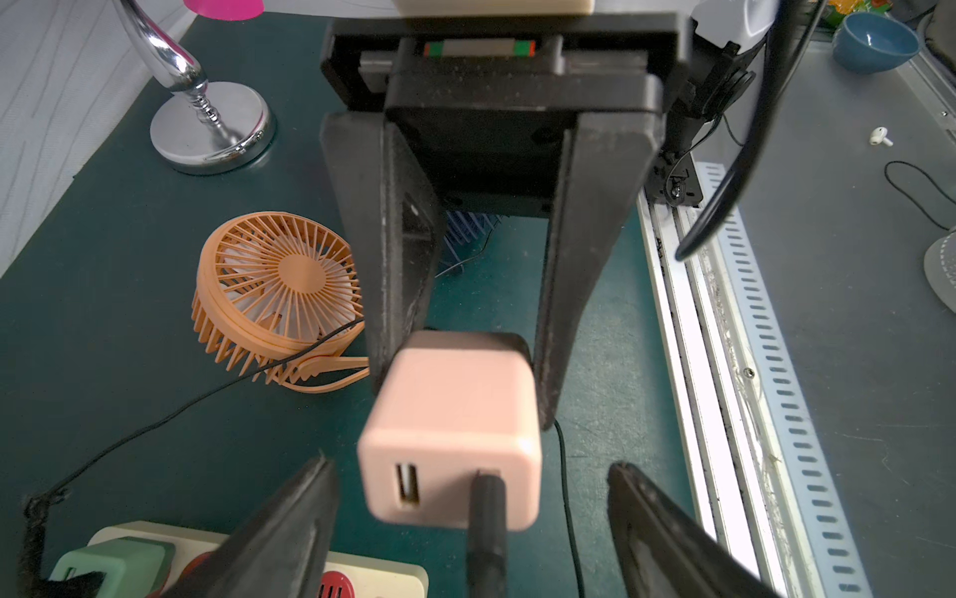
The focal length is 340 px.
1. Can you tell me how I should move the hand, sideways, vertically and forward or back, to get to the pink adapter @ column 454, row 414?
Left 0.4 cm; up 2.9 cm; back 0.6 cm
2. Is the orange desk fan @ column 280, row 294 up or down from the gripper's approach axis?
Down
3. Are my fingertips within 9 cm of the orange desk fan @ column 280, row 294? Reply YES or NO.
NO
